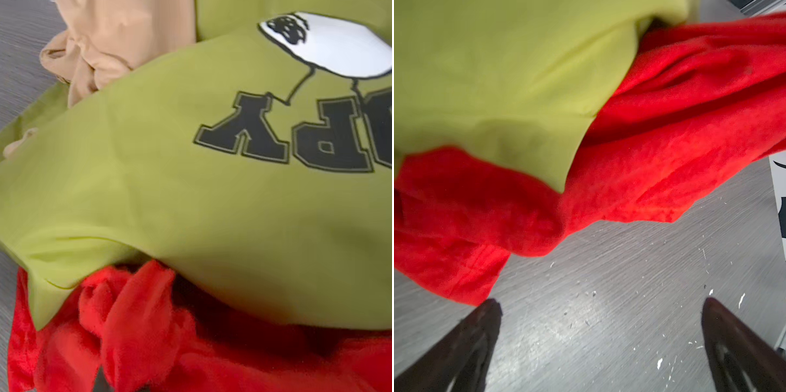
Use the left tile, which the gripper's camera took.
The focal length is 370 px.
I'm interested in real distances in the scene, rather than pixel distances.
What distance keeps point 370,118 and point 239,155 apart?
0.219 feet

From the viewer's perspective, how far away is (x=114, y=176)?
20.6 centimetres

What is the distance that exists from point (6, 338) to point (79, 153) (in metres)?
0.175

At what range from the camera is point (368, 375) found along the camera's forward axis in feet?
0.714

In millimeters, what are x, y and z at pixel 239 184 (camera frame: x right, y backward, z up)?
(19, -189, 6)

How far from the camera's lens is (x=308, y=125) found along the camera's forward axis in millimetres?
199

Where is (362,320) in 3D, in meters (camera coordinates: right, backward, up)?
(0.077, -0.202, -0.056)

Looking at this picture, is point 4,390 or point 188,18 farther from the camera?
point 188,18

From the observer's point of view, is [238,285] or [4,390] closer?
[238,285]

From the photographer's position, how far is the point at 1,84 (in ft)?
1.374

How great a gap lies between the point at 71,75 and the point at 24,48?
0.152 metres

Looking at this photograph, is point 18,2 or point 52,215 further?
point 18,2

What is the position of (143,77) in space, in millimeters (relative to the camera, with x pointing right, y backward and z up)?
(-36, -229, 72)

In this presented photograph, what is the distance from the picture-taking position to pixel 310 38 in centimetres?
22.2

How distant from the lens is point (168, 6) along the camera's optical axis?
1.072 ft

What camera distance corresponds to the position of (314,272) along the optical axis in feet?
0.634

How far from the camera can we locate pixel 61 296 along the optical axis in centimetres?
22.3

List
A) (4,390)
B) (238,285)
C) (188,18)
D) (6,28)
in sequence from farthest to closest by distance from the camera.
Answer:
(6,28) > (188,18) > (4,390) > (238,285)

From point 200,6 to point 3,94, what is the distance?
258mm

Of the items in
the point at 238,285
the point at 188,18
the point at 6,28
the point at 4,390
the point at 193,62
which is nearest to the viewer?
the point at 238,285

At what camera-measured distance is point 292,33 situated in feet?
0.735

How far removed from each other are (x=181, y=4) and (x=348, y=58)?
17.9cm

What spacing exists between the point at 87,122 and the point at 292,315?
0.526 ft
